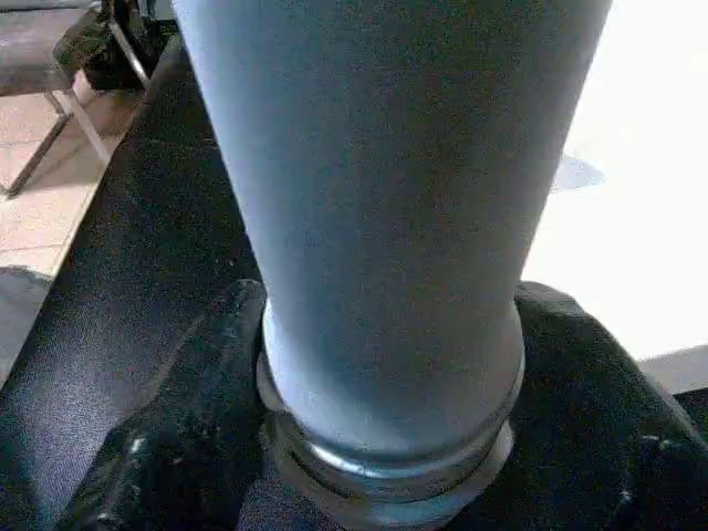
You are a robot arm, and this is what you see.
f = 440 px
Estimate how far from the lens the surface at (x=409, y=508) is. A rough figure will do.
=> About 82 millimetres from the camera.
